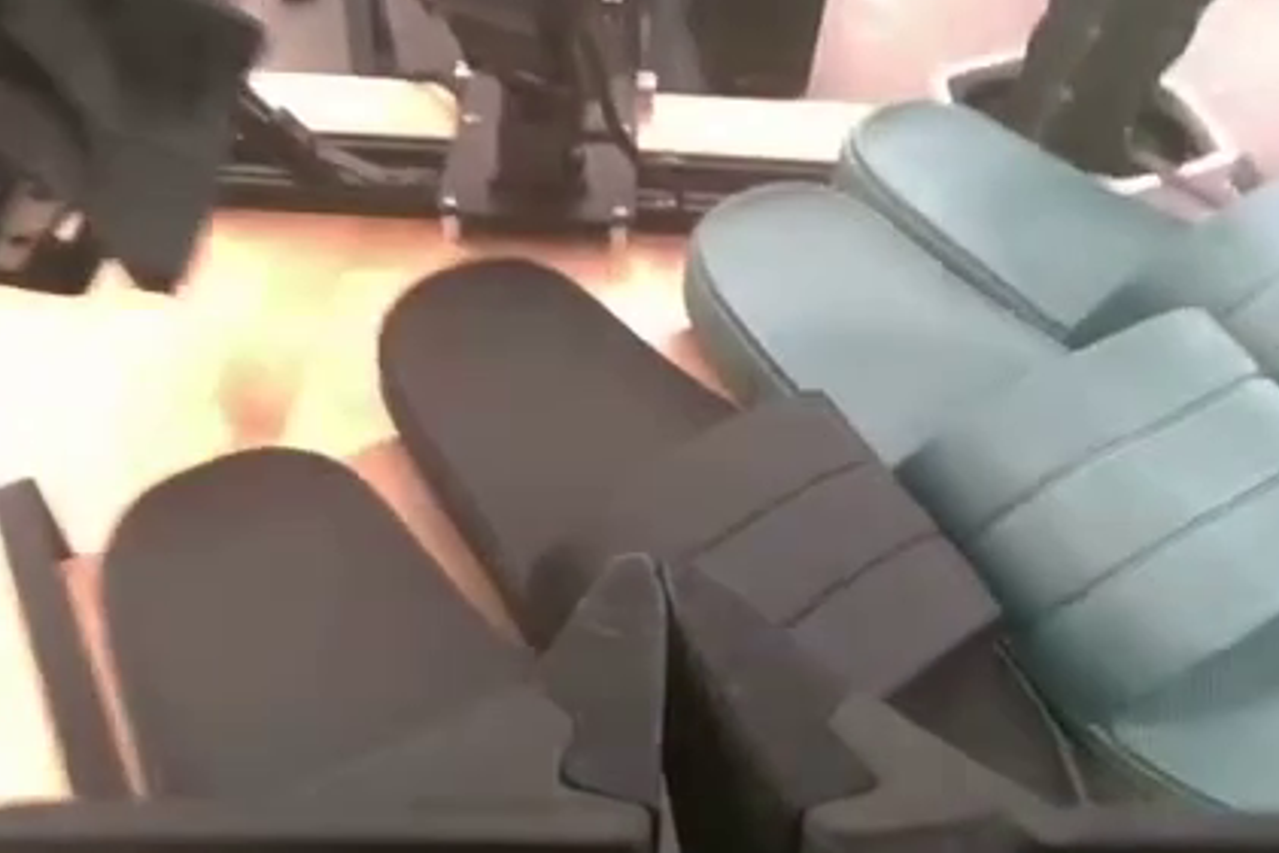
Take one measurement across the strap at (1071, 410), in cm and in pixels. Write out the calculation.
Actual size ≈ 2.3 cm
Opposite edges: (1047, 368), (1095, 453)
Apparent size = sqrt((1095 - 1047)^2 + (453 - 368)^2) = 98 px
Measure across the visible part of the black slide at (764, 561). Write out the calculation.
Actual size ≈ 17.6 cm
Opposite edges: (384, 379), (1025, 686)
Apparent size = sqrt((1025 - 384)^2 + (686 - 379)^2) = 711 px
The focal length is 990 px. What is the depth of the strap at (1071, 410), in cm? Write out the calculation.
Distance from the camera = focal length * actual size / apparent size = 990 * 2.3 / 98 = 23.2 cm
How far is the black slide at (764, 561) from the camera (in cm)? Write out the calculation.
Distance from the camera = focal length * actual size / apparent size = 990 * 17.6 / 711 = 24.5 cm
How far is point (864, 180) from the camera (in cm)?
35.2
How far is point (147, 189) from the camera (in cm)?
24.0
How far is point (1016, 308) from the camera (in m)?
0.310
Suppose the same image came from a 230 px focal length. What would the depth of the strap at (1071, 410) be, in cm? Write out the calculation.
Distance from the camera = focal length * actual size / apparent size = 230 * 2.3 / 98 = 5.4 cm
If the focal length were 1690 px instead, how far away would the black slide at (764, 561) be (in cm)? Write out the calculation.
Distance from the camera = focal length * actual size / apparent size = 1690 * 17.6 / 711 = 41.8 cm
